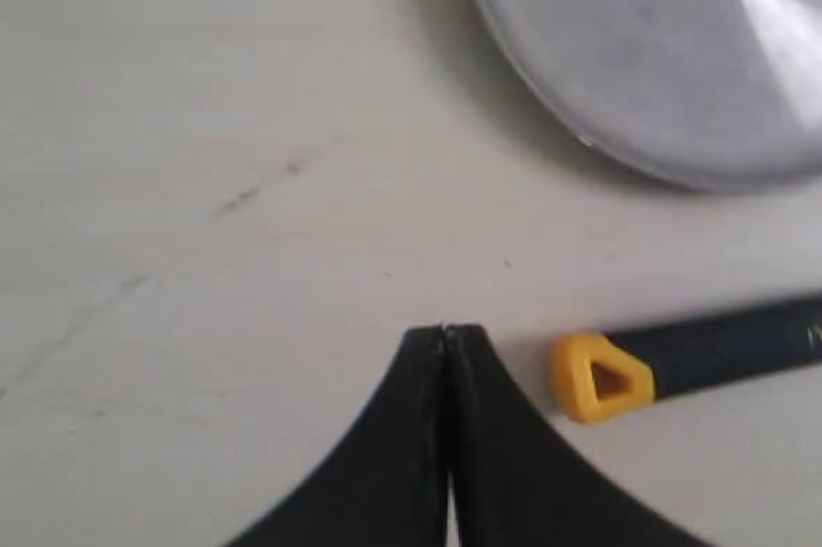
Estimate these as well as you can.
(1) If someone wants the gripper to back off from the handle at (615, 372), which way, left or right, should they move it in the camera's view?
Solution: left
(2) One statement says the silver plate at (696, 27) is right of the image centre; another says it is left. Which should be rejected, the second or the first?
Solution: the second
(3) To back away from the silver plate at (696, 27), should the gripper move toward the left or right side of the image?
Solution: left
